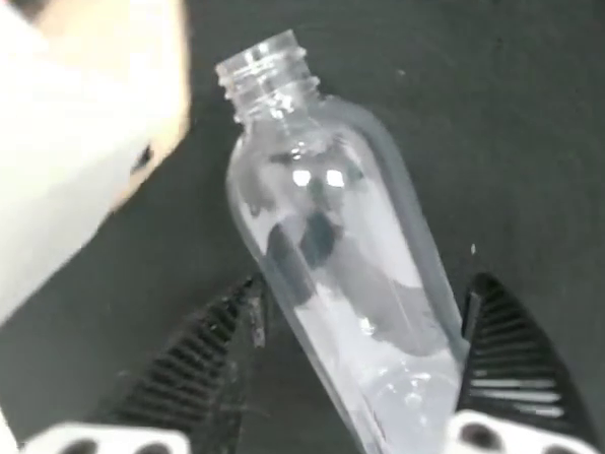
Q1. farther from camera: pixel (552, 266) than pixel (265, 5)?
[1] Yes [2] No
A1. [1] Yes

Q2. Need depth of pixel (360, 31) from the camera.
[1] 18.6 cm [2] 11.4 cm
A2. [2] 11.4 cm

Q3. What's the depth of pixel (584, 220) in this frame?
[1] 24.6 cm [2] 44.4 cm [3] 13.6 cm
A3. [3] 13.6 cm

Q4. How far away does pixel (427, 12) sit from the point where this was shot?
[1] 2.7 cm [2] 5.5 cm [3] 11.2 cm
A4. [3] 11.2 cm

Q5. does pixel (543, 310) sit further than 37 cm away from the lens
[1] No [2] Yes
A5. [1] No

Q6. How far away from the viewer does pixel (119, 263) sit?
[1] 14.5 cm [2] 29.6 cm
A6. [1] 14.5 cm

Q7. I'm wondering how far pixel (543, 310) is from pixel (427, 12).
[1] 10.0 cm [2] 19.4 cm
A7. [1] 10.0 cm

